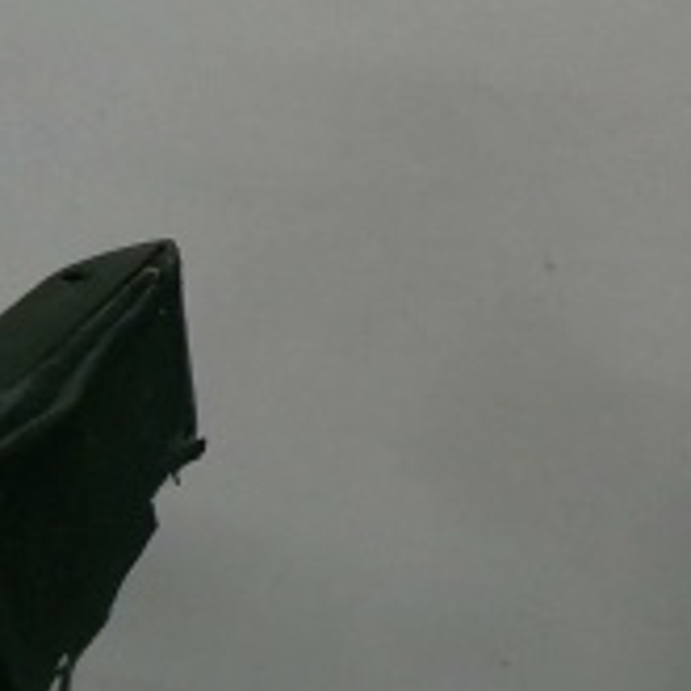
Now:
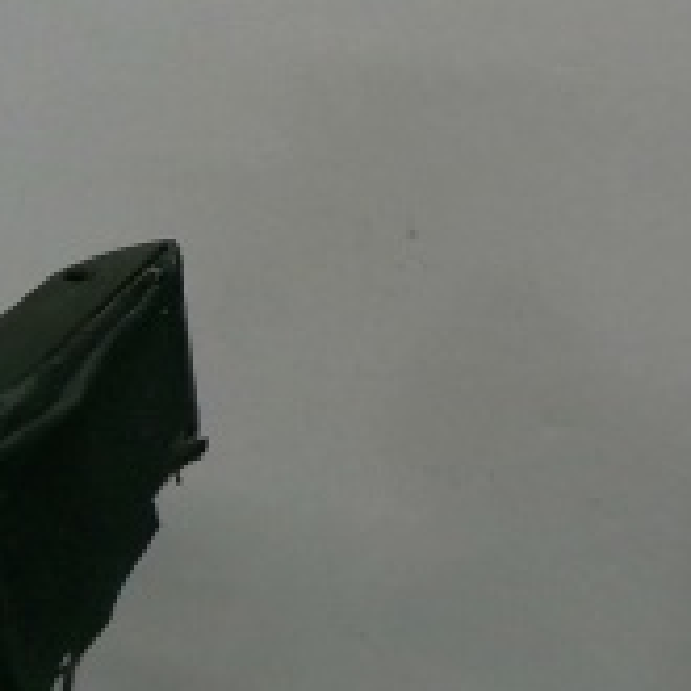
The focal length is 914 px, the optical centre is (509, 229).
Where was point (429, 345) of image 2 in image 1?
[569, 375]
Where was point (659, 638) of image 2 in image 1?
out of view
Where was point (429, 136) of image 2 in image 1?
[566, 166]
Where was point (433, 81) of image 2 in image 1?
[570, 112]
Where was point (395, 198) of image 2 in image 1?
[534, 227]
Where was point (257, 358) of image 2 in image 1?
[401, 376]
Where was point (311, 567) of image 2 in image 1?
[457, 587]
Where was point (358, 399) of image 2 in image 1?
[500, 424]
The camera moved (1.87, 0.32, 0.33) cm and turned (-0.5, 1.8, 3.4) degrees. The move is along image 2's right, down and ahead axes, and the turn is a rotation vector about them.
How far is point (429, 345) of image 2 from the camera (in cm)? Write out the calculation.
In image 1: (569, 375)
Lens distortion: small
With the camera's turn undone = (569, 375) rotated by (0.5, -1.8, -3.4) degrees = (548, 364)
Disparity in x = 548 - 429 = 119 px
Pixels from centre = 548 - 509 = 39 px
Depth = (focal length * move right - pixels from centre * move ahead) / disparity = (914 * 1.87 - 39 * 0.33) / 119 = (1709.18 - 12.87) / 119 = 1696.31 / 119 = 14.3 cm
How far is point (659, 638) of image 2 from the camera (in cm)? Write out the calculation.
In image 1: out of view, so can't triangulate
Estimated depth ~ 11.8 cm
